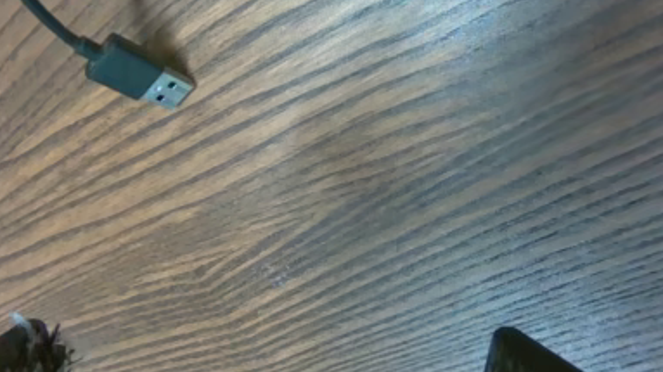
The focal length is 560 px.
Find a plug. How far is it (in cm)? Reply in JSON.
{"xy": [149, 82], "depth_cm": 17.2}
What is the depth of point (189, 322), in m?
0.209
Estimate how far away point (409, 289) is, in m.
0.169
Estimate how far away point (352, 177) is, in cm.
16.6
